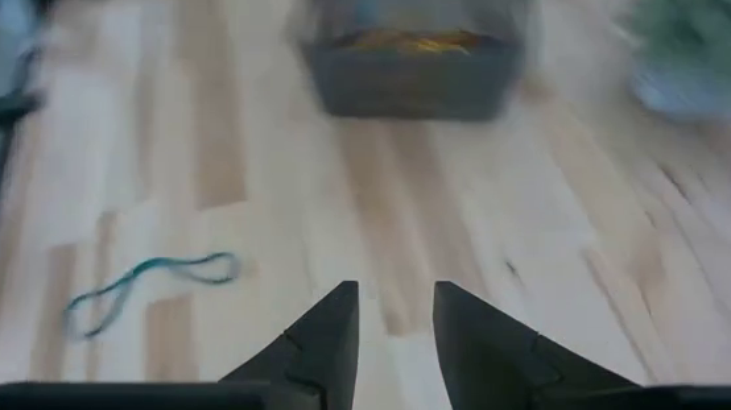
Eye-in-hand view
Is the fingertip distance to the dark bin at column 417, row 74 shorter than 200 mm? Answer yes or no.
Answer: no
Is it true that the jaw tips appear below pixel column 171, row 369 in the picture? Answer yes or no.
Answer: no
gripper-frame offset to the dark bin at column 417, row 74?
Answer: right 37 mm, up 48 mm, forward 274 mm
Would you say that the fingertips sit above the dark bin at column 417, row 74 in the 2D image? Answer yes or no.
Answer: no
